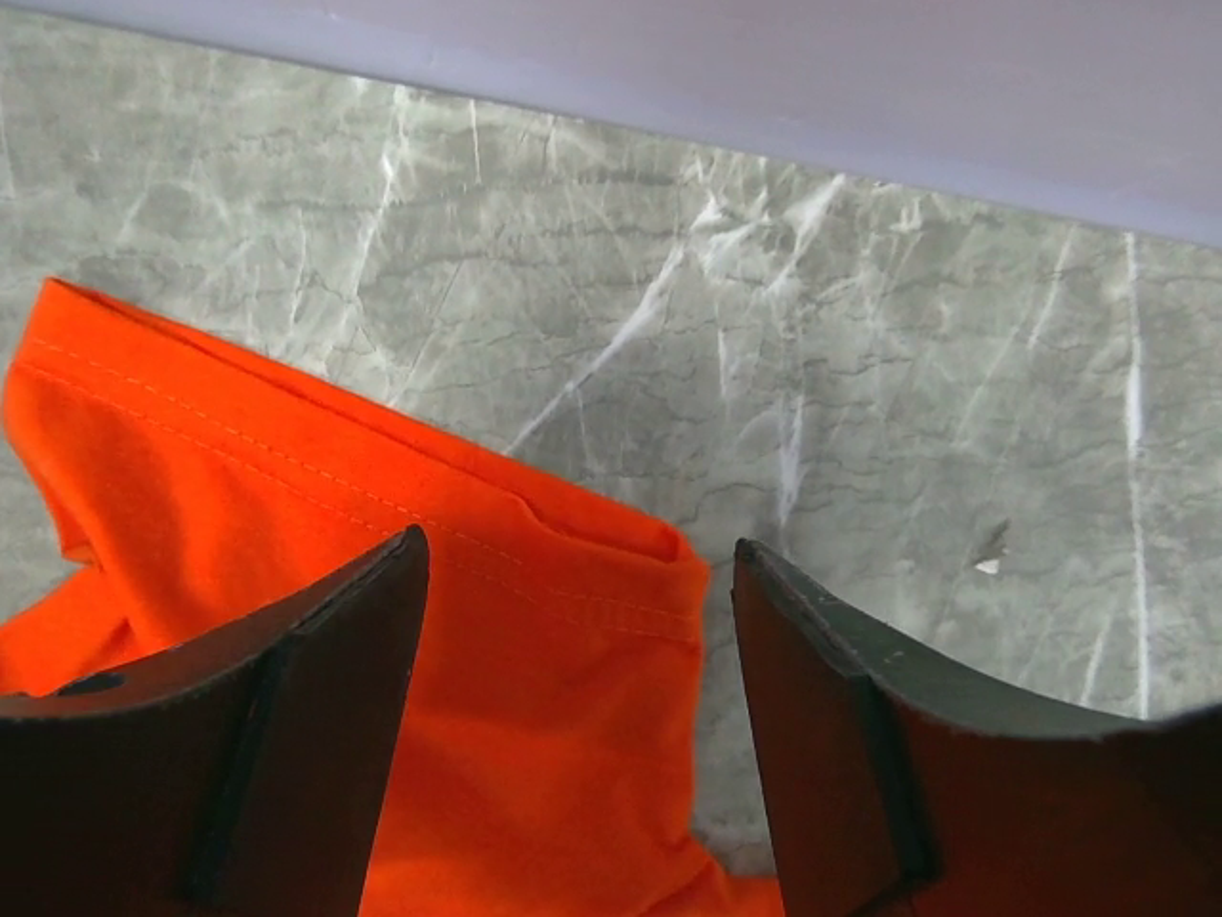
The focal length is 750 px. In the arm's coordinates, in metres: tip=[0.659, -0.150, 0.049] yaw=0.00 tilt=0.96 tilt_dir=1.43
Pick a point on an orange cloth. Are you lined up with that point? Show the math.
Orange cloth: at (210, 478)
Spot straight below the gripper: (564, 547)
Error right in the picture ≈ -0.077 m
Error up in the picture ≈ 0.014 m
Picture right, in the arm's axes = (cos(yaw), sin(yaw)) = (cos(0.00), sin(0.00)) = (1.000, 0.000)
Picture up, in the arm's axes = (-sin(yaw), cos(yaw)) = (0.000, 1.000)
Move = error right × picture right + error up × picture up = -0.077 × (1.000, 0.000) + 0.014 × (0.000, 1.000) = (-0.077, 0.014) m
Target = tip + move = (0.659, -0.150) + (-0.077, 0.014) = (0.582, -0.136) m
Distance to move = √((-0.077)² + 0.014²) = 0.078 m
Lined up (within 0.02 m)? 0.078 ≥ 0.02, so no
